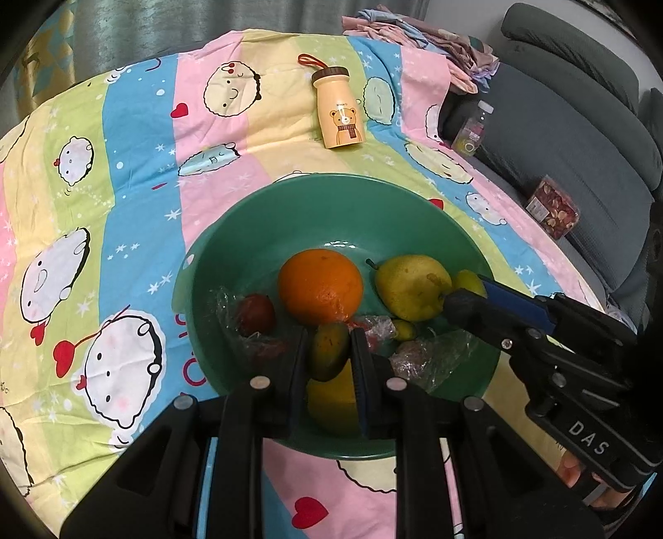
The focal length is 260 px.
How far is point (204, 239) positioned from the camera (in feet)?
0.496

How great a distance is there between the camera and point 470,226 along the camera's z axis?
0.319m

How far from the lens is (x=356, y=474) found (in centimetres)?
13.7

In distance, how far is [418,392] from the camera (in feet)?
0.235

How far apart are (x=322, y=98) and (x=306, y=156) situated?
107mm

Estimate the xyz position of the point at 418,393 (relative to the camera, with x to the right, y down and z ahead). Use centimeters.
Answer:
(2.7, 3.9, 7.1)

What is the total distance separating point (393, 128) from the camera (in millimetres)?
485

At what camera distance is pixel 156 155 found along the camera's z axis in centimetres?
29.0

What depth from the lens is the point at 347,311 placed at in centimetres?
17.8

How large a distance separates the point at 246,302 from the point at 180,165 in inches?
11.59

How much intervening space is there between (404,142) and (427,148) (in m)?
0.060

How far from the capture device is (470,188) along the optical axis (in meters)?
0.414

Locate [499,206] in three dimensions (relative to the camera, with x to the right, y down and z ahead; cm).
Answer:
(32.1, -12.4, 39.9)

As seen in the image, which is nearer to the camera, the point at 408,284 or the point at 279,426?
the point at 279,426

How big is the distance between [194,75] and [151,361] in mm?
387

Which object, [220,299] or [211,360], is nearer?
[211,360]

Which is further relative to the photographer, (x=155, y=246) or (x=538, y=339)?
(x=155, y=246)

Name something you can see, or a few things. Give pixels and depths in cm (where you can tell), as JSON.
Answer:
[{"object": "yellow pear", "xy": [410, 282], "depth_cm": 18.5}, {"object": "grey sofa", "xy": [580, 125]}, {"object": "red packet", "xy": [553, 212]}, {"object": "yellow bear flask", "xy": [338, 110], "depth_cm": 33.8}, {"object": "small bottle", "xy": [473, 129], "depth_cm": 48.4}, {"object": "small green-orange mango", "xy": [328, 350], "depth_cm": 10.6}]
